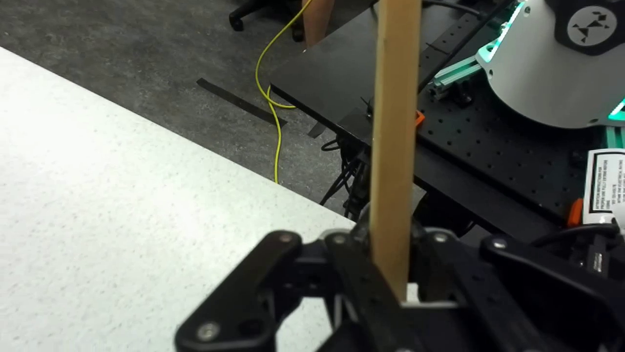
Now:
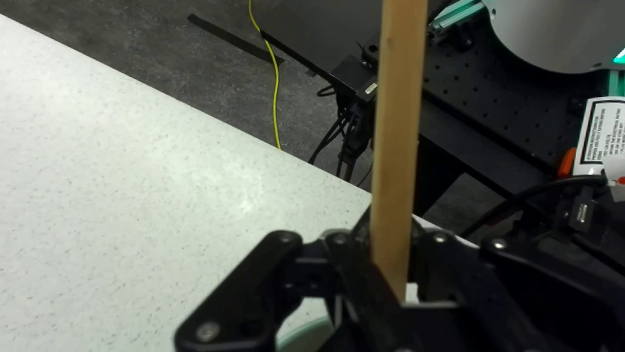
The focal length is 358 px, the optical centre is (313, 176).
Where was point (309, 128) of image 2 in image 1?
[310, 186]
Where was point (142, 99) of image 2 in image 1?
[156, 139]
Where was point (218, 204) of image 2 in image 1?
[225, 242]
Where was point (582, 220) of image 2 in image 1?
[599, 269]
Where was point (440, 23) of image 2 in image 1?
[441, 81]
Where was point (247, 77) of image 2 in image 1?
[251, 136]
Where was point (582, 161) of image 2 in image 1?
[591, 210]
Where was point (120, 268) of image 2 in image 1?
[118, 307]
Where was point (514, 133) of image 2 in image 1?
[519, 184]
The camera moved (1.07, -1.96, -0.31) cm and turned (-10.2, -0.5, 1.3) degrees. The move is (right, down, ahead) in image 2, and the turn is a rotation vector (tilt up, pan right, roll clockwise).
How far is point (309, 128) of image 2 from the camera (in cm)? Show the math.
Same point in image 1: (310, 186)
Lens distortion: small
Corrected for the turn = (310, 186) rotated by (10.2, 0.5, -1.3) degrees = (313, 122)
Disparity in y = 122 - 128 = -6 px, too small to triangulate
Depth by eye: about 131.6 cm
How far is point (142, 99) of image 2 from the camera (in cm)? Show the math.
Same point in image 1: (156, 139)
Lens distortion: small
Corrected for the turn = (156, 139) rotated by (10.2, 0.5, -1.3) degrees = (153, 77)
Disparity in y = 77 - 99 = -22 px
Pixels from centre = 77 - 176 = -99 px
Depth = (focal length * move down - pixels from centre * move ahead) / disparity = (358 * (-1.96) - (-99) * (-0.31)) / (-22) = (-701.68 - 30.69) / (-22) = -732.37 / (-22) = 33.3 cm
